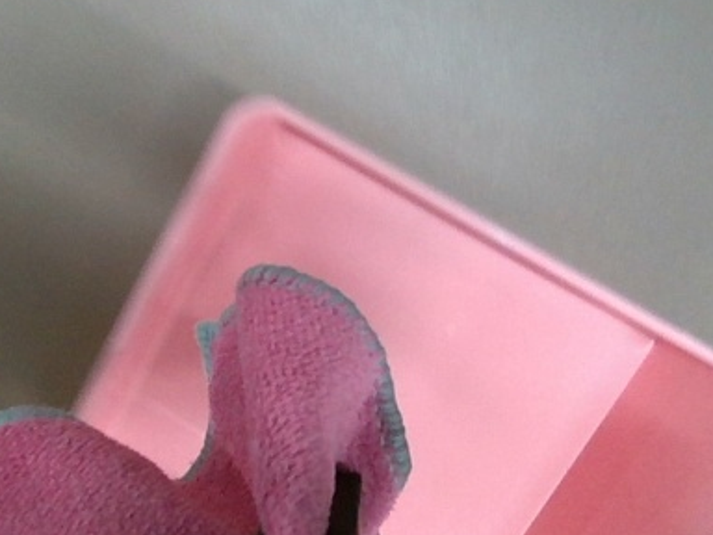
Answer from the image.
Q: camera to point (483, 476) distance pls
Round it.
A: Approx. 0.39 meters
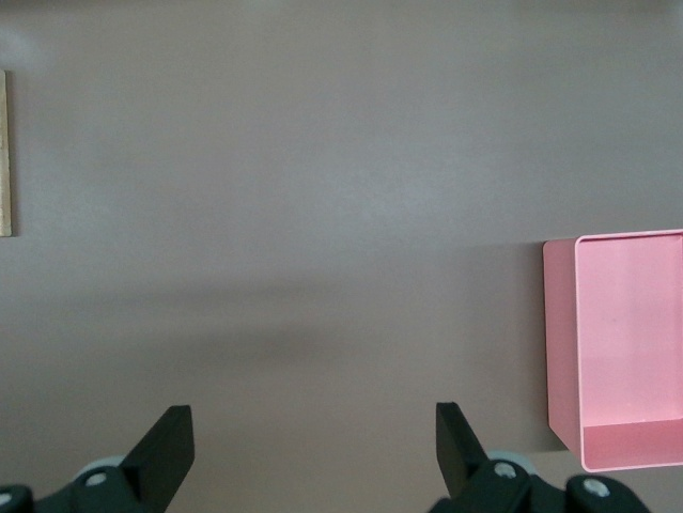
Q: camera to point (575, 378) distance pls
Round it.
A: Approx. 0.55 meters
